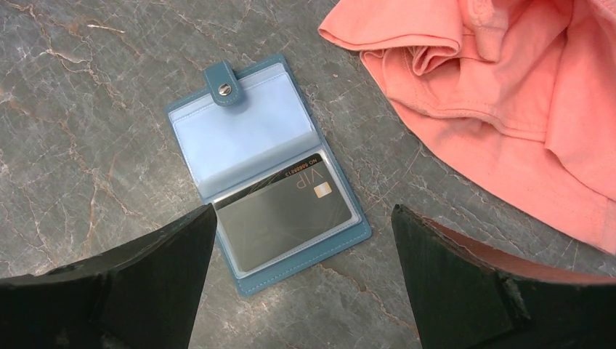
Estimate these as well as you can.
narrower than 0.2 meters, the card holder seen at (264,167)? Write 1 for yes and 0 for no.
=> 1
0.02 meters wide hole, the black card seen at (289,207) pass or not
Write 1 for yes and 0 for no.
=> 0
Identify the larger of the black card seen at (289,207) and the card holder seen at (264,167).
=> the card holder
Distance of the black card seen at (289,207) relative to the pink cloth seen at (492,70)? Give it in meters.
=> 0.165 meters
